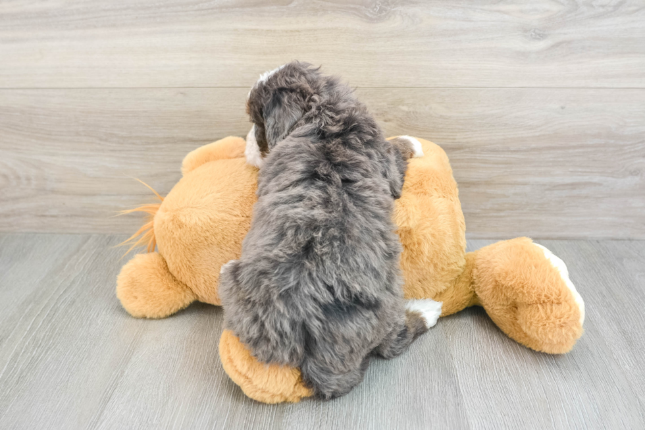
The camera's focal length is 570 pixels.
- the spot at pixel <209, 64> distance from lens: 684mm
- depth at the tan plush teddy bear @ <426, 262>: 580mm
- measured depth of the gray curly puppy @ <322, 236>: 490mm
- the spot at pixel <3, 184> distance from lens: 783mm
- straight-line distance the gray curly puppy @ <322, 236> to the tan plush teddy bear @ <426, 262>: 143mm
